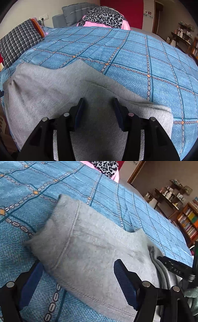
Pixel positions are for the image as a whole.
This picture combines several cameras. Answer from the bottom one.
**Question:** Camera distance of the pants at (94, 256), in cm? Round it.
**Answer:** 17 cm.

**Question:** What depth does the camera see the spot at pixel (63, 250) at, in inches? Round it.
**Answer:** 6 in.

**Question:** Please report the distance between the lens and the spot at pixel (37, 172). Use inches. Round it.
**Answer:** 11 in.

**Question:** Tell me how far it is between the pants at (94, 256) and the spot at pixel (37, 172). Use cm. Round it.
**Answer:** 34 cm.

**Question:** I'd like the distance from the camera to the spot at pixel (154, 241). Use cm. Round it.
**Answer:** 47 cm.

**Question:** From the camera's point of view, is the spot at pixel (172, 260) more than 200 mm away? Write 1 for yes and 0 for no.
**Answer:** 1

